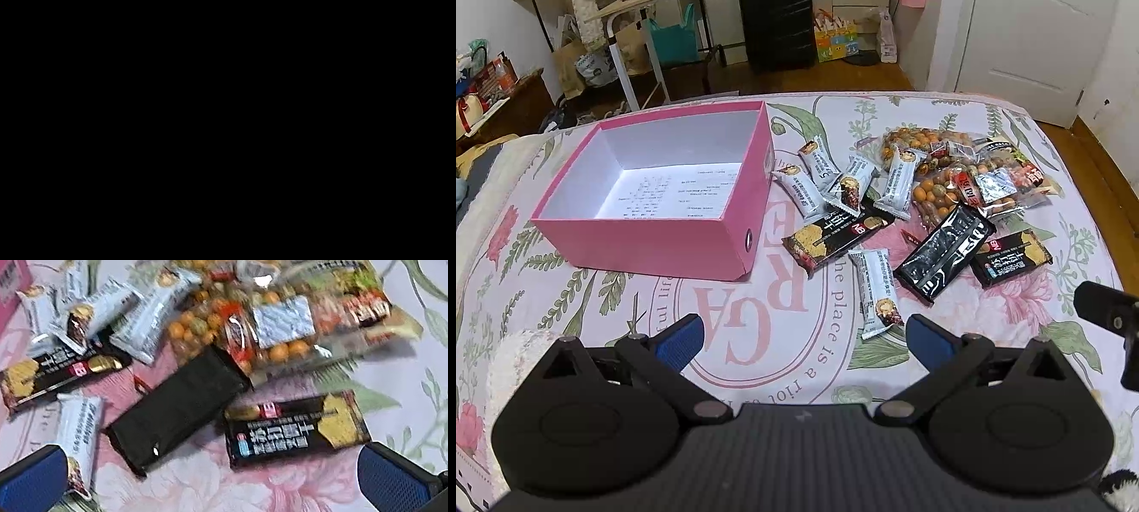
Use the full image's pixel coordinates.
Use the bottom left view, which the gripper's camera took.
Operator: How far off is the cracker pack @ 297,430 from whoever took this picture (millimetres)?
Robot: It's about 358 millimetres away.
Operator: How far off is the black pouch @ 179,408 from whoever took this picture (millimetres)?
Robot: It's about 358 millimetres away.
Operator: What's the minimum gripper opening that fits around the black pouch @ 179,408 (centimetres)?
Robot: About 5.2 centimetres across.
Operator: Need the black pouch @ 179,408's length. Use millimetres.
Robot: Roughly 120 millimetres at its longest.
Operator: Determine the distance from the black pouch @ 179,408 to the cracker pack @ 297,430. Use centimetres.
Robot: Roughly 9.7 centimetres in a straight line.
